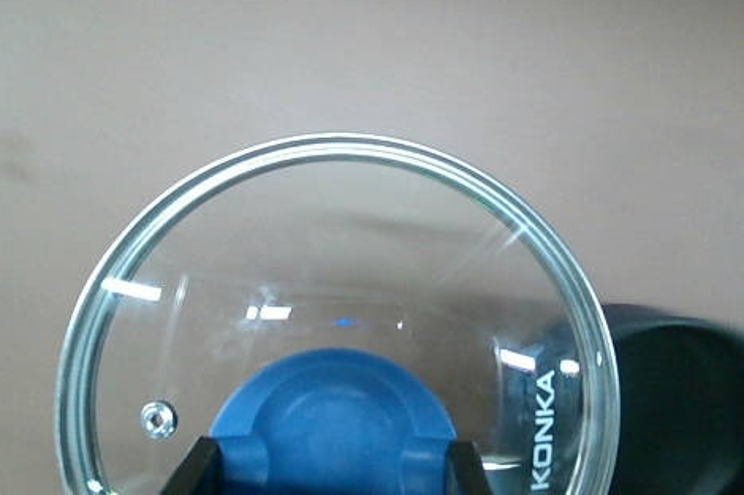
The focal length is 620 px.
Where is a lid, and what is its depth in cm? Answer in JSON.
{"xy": [360, 285], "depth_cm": 37.7}
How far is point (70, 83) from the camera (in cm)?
40.1
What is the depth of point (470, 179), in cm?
19.2
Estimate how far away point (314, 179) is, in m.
0.38
